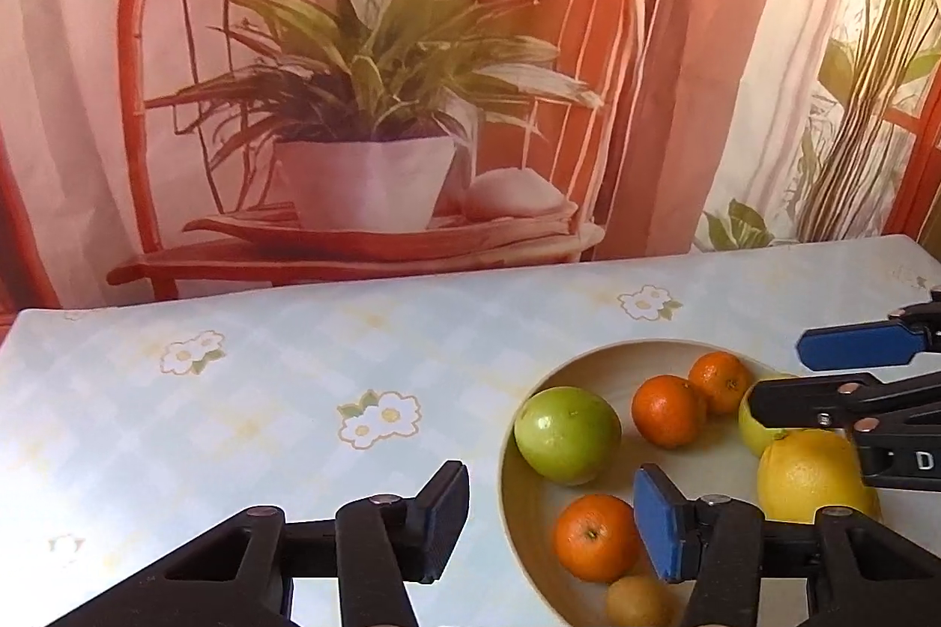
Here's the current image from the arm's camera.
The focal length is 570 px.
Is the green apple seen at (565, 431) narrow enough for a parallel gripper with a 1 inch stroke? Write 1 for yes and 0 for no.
0
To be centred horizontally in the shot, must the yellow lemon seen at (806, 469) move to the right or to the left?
Left.
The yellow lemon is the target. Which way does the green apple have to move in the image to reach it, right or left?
Right.
